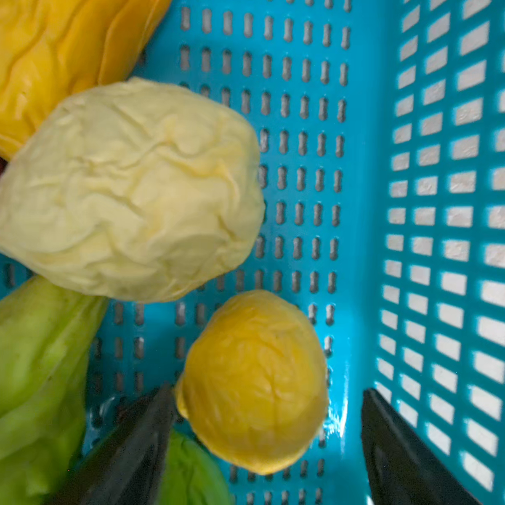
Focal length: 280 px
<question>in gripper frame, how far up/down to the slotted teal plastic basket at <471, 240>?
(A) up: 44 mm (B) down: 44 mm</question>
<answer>A</answer>
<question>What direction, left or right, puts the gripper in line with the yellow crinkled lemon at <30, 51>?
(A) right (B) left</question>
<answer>B</answer>
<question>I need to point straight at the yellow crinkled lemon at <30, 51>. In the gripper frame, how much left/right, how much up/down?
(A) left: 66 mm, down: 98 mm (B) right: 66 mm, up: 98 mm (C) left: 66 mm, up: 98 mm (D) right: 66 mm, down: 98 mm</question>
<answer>C</answer>
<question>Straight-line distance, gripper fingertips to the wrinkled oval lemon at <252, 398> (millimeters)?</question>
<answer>15 mm.</answer>
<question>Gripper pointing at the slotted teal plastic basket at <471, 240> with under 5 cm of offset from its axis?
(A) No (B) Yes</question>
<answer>A</answer>
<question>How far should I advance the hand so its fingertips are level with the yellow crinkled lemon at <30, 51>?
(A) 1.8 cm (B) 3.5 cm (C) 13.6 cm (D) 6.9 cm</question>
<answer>B</answer>
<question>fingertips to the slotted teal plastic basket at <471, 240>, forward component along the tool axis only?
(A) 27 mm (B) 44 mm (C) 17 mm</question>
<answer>A</answer>
